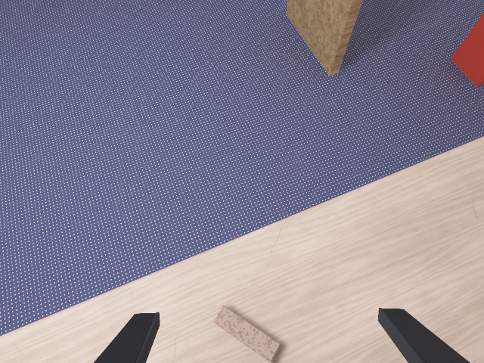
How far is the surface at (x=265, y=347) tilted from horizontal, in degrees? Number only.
0
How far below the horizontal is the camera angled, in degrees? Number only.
65
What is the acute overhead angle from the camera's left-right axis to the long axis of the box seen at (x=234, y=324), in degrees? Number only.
32
